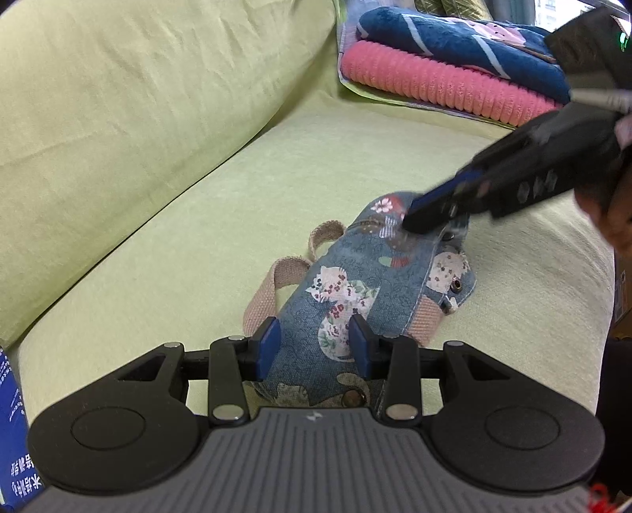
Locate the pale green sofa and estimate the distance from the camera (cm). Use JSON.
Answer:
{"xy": [197, 220], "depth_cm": 34.0}

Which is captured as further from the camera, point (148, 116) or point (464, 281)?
point (148, 116)

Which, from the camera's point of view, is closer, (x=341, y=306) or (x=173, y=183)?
(x=341, y=306)

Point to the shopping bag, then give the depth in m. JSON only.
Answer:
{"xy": [355, 284], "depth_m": 0.164}

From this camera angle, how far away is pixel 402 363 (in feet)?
0.275

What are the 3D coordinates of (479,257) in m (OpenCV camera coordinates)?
(0.139, -0.003, 0.229)

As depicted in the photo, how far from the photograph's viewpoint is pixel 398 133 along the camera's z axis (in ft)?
1.342

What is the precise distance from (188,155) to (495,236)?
40.7 centimetres

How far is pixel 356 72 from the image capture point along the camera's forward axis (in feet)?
1.713

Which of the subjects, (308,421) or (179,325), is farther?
(179,325)

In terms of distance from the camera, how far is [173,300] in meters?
0.258

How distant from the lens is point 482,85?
0.390m

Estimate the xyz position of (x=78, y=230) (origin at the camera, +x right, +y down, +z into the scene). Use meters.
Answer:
(-0.324, -0.041, 0.300)

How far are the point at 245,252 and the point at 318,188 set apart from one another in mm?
115

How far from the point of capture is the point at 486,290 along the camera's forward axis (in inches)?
8.19

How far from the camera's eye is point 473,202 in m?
0.142

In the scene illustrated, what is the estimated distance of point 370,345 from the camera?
0.338 feet

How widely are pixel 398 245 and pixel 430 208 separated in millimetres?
30

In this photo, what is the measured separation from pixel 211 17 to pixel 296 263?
0.403 m
